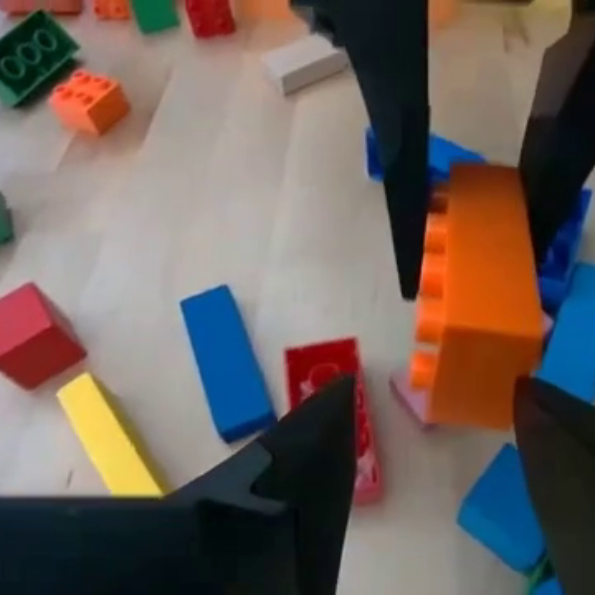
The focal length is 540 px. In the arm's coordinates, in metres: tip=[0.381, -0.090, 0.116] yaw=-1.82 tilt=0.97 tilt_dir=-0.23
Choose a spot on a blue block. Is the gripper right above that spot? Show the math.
Blue block: pixel (232, 377)
Going straight down, the gripper lands at: (424, 395)
Error right in the image: about -0.075 m
Error up in the image: about 0.059 m
Image right, in the arm's axes = (cos(yaw), sin(yaw)) = (cos(-1.82), sin(-1.82)) = (-0.247, -0.969)
Image up, in the arm's axes = (-sin(yaw), cos(yaw)) = (0.969, -0.247)
Move = error right * image right + error up * image up = -0.075 * (-0.247, -0.969) + 0.059 * (0.969, -0.247) = (0.076, 0.058) m
New position = tip + move = (0.381, -0.090) + (0.076, 0.058) = (0.457, -0.032) m
Distance to move = sqrt(0.076^2 + 0.058^2) = 0.096 m
Lined up (within 0.02 m)? 0.096 >= 0.02, so no
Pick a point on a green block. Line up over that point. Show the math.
Green block: pixel (19, 66)
Going straight down, the gripper lands at: (424, 395)
Error right in the image: about -0.248 m
Error up in the image: about 0.281 m
Image right, in the arm's axes = (cos(yaw), sin(yaw)) = (cos(-1.82), sin(-1.82)) = (-0.247, -0.969)
Image up, in the arm's axes = (-sin(yaw), cos(yaw)) = (0.969, -0.247)
Move = error right * image right + error up * image up = -0.248 * (-0.247, -0.969) + 0.281 * (0.969, -0.247) = (0.334, 0.171) m
New position = tip + move = (0.381, -0.090) + (0.334, 0.171) = (0.715, 0.081) m
Distance to move = sqrt(0.334^2 + 0.171^2) = 0.375 m
Lined up before the move (within 0.02 m)? 0.375 >= 0.02, so no
